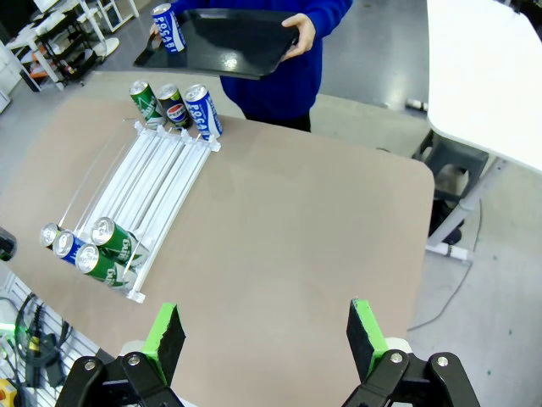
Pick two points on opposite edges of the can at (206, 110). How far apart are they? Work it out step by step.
Real size ~ 5.3 cm
Edges: (192, 117), (215, 107)
Apparent size = sqrt((215 - 192)**2 + (117 - 107)**2) = 25 px
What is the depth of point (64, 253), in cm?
44.7
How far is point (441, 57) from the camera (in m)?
0.767
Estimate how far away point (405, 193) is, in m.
0.579
